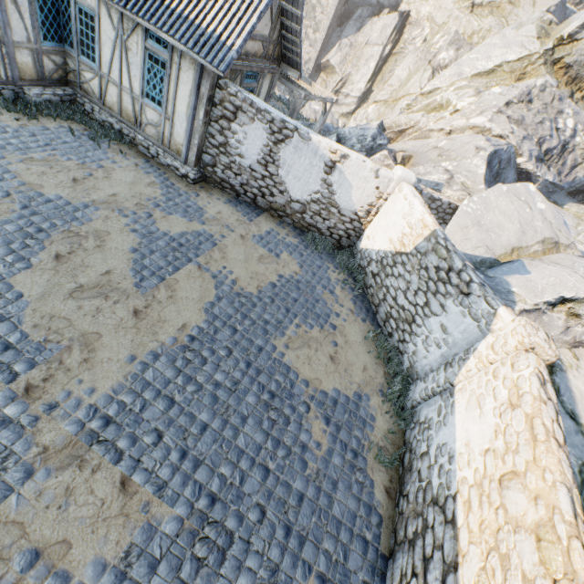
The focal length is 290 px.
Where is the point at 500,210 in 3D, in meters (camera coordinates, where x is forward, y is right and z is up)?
(9.30, 6.64, 2.60)

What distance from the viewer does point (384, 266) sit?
898 cm

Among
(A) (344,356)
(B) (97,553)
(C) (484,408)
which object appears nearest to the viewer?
(B) (97,553)

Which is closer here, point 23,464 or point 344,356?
point 23,464

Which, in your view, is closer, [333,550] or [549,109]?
[333,550]

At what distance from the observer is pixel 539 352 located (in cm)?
498

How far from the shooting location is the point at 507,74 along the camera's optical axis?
20641mm

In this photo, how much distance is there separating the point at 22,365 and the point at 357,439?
603 cm

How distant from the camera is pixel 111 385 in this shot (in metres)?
4.84

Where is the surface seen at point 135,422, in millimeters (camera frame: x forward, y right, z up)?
(4637, -2485, -2079)

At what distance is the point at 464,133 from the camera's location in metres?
14.8

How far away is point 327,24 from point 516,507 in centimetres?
4306

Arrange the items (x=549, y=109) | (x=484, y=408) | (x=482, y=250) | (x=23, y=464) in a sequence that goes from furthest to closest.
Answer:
(x=549, y=109) → (x=482, y=250) → (x=484, y=408) → (x=23, y=464)

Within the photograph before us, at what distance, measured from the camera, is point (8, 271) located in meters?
5.37

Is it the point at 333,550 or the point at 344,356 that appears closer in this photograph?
the point at 333,550

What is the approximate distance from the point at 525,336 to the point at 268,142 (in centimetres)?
802

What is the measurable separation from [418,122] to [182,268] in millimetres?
16975

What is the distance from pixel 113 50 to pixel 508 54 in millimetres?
25653

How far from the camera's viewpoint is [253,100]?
8.20 m

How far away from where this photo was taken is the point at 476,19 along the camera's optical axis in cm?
2553

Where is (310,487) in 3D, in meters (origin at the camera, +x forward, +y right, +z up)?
(5.06, 0.32, -3.39)

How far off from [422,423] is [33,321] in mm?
7670

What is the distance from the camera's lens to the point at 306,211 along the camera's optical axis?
33.1 ft
